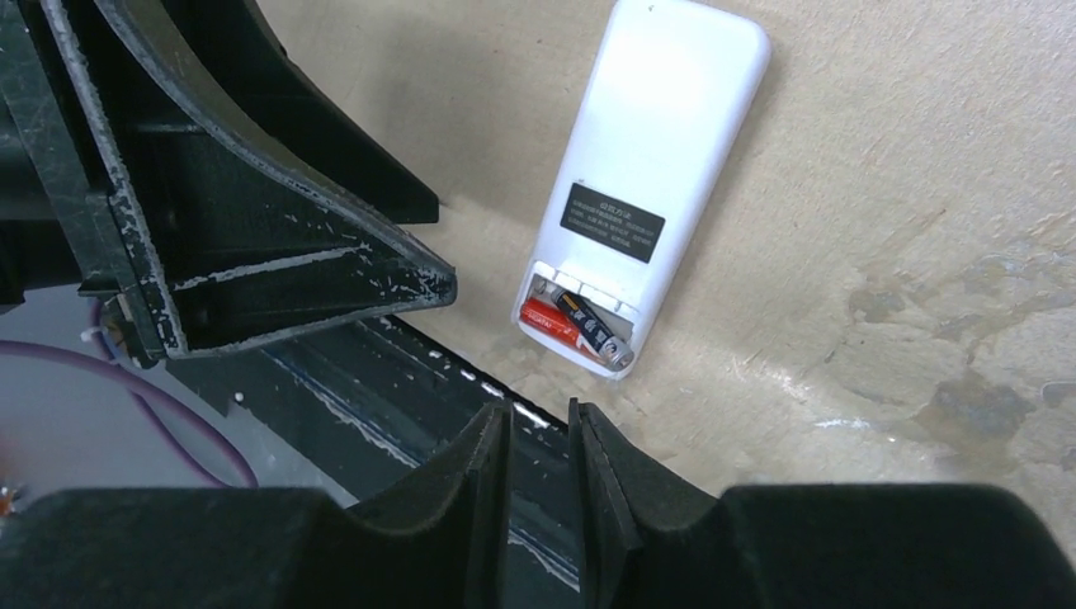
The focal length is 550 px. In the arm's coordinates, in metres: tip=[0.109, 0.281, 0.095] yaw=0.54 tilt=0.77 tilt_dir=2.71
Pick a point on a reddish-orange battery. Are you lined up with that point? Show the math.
Reddish-orange battery: at (550, 322)
Going straight down, the gripper lands at: (622, 355)
Offset right in the image ≈ -0.033 m
Offset up in the image ≈ 0.007 m
Image right, in the arm's axes = (cos(yaw), sin(yaw)) = (cos(0.54), sin(0.54)) = (0.858, 0.514)
Image up, in the arm's axes = (-sin(yaw), cos(yaw)) = (-0.514, 0.858)
Move = offset right × image right + offset up × image up = -0.033 × (0.858, 0.514) + 0.007 × (-0.514, 0.858) = (-0.032, -0.011) m
Goal = tip + move = (0.109, 0.281) + (-0.032, -0.011) = (0.077, 0.270) m
Distance to move = √((-0.032)² + (-0.011)²) = 0.034 m
Lined up (within 0.02 m)? 0.034 ≥ 0.02, so no
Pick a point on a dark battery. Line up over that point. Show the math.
Dark battery: at (594, 333)
Going straight down, the gripper lands at: (622, 355)
Offset right in the image ≈ -0.011 m
Offset up in the image ≈ 0.007 m
Image right, in the arm's axes = (cos(yaw), sin(yaw)) = (cos(0.54), sin(0.54)) = (0.858, 0.514)
Image up, in the arm's axes = (-sin(yaw), cos(yaw)) = (-0.514, 0.858)
Move = offset right × image right + offset up × image up = -0.011 × (0.858, 0.514) + 0.007 × (-0.514, 0.858) = (-0.013, 0.000) m
Goal = tip + move = (0.109, 0.281) + (-0.013, 0.000) = (0.096, 0.281) m
Distance to move = √((-0.013)² + 0.000²) = 0.013 m
Lined up before the move (within 0.02 m)? 0.013 < 0.02, so yes
